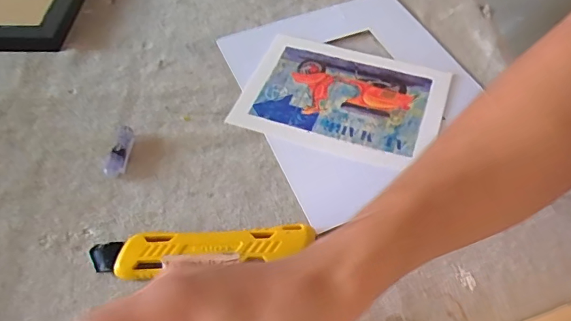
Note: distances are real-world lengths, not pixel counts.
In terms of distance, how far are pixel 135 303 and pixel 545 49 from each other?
0.851ft

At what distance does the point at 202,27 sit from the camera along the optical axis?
1.503 ft

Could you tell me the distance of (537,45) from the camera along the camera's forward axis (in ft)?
0.91

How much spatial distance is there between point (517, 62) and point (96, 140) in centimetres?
31.1

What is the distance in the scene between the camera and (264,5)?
478 mm

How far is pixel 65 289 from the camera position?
30.0cm

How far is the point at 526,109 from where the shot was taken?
0.829 feet

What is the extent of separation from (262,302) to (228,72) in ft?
0.85

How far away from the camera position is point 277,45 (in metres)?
0.43

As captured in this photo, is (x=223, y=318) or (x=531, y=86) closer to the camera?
(x=223, y=318)

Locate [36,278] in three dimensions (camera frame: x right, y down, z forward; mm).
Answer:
(-164, 78, 305)

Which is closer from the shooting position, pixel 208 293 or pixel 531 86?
pixel 208 293

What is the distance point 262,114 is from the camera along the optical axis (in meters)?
0.38

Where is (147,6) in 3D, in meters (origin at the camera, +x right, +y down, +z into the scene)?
(-0.144, -0.162, 0.484)

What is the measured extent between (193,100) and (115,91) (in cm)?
7.1

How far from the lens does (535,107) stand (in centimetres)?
25.1

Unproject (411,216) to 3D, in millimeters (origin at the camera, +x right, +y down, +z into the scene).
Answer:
(63, 28, 230)

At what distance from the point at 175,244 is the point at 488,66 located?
1.002 ft

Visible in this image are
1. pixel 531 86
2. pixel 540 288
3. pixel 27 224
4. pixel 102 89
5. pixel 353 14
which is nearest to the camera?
pixel 531 86

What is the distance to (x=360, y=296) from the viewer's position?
0.685 feet

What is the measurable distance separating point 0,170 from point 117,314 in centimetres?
22.7

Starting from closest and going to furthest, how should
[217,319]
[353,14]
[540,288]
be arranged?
1. [217,319]
2. [540,288]
3. [353,14]

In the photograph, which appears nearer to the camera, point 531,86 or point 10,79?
point 531,86
